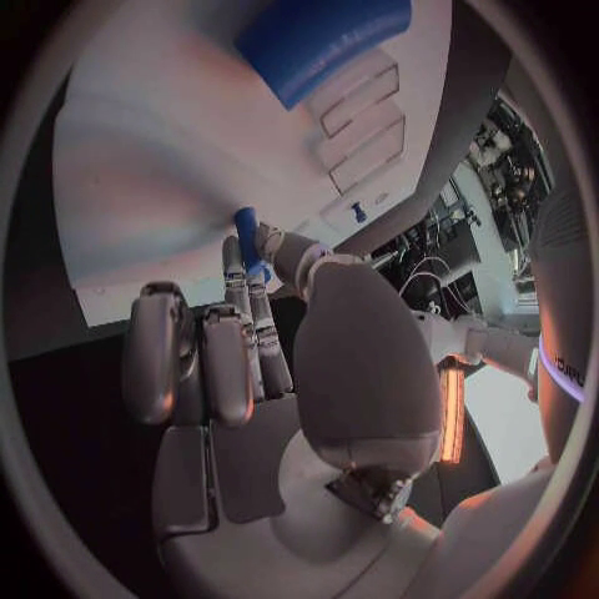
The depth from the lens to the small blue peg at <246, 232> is 4.5 inches.
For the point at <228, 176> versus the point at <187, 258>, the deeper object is the point at <187, 258>.
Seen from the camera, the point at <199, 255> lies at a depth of 5.7 inches.
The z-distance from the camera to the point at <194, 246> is 5.1 inches.
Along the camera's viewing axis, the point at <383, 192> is 7.6 inches out.
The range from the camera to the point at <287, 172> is 4.5 inches.
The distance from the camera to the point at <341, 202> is 7.0 inches.
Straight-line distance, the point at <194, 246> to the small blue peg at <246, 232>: 2.2 inches.
